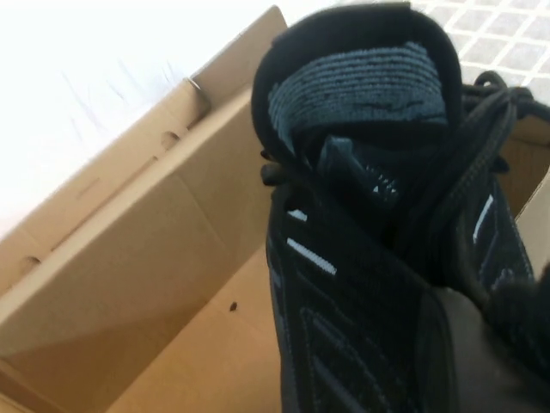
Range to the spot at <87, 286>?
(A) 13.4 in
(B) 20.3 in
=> A
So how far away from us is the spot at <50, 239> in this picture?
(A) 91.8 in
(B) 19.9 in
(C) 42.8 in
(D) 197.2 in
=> B
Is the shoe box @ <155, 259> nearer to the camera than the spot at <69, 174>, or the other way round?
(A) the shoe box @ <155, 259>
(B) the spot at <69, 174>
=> A
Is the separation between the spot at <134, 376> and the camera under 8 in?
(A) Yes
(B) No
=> B
